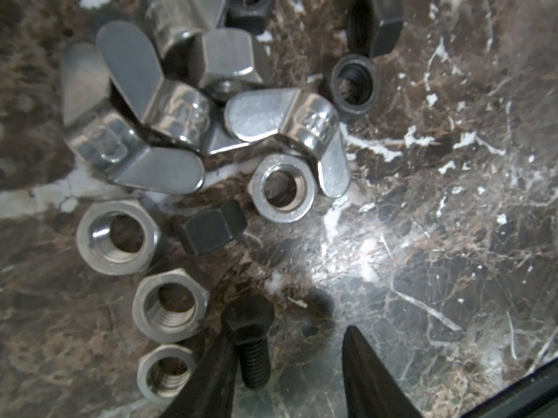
Measured point to point, the surface at <428, 339> and the surface at <71, 69> are 6.9 in apart.
The distance between the lens and the surface at <335, 342> is 4.2 in.
Seen from the camera, of the surface at <155, 58> and the surface at <428, 339> the further one is the surface at <428, 339>.
In the real scene, the surface at <155, 58> and the surface at <335, 342> are separated by 4.9 in, point to point.
By my estimate, the surface at <165, 242> is 3.4 in from the camera.
The photo places the surface at <433, 197> at a depth of 4.3 in.
